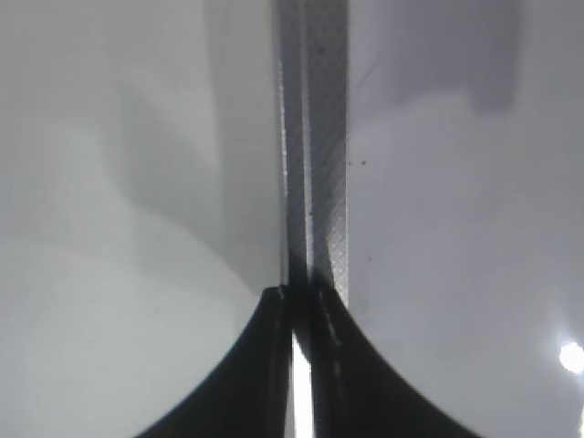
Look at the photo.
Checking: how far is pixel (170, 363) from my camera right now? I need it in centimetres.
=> 12.7 cm
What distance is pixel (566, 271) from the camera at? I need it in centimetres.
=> 12.6 cm
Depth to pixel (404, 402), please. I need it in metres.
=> 0.070 m
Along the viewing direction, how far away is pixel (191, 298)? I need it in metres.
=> 0.121 m
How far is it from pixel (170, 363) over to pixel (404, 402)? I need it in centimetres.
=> 7.8 cm
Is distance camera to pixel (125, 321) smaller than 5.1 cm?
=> no
